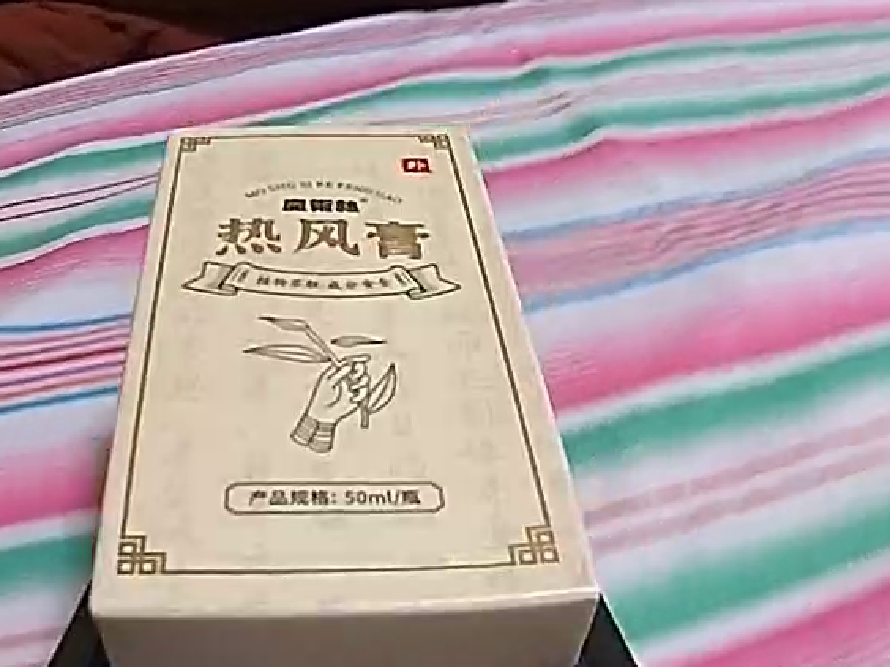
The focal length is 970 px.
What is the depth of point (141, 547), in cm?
9.7
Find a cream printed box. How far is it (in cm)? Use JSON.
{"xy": [340, 588], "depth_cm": 9.3}
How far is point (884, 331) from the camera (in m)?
0.218
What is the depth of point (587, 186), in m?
0.285
